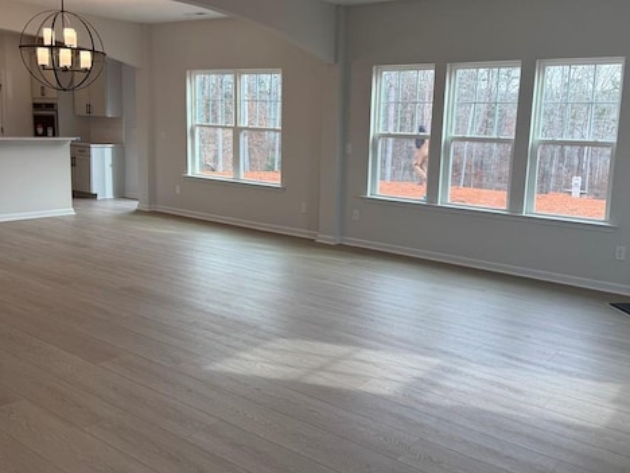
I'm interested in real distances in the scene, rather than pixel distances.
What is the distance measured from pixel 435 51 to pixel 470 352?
345 centimetres

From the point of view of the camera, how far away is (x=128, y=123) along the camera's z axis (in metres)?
10.3

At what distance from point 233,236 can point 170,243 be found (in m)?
0.82

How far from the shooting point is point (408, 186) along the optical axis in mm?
6408

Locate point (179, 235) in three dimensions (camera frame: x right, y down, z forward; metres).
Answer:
(-1.67, -0.02, 7.26)

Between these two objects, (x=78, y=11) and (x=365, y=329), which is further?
(x=78, y=11)

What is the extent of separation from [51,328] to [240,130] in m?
4.41

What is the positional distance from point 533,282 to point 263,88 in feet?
13.9

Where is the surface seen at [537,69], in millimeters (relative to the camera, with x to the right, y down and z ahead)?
(2105, -1577, 5259)

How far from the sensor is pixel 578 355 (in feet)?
12.0

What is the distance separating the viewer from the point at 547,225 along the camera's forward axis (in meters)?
5.39

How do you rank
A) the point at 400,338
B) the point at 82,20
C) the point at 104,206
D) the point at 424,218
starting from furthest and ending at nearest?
the point at 104,206
the point at 82,20
the point at 424,218
the point at 400,338

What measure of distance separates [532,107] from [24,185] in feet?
21.7

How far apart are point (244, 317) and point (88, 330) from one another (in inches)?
41.4

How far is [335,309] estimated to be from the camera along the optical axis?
178 inches

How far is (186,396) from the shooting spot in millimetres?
3081

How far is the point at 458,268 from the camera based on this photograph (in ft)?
19.2

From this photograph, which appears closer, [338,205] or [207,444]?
[207,444]

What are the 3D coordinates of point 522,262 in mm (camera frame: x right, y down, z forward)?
(2066, 254, 5603)

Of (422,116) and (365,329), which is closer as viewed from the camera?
(365,329)

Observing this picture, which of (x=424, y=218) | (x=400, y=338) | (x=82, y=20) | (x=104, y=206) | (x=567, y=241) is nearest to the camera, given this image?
(x=400, y=338)

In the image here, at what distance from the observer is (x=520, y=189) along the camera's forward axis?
5529 millimetres

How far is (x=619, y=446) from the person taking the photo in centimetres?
261
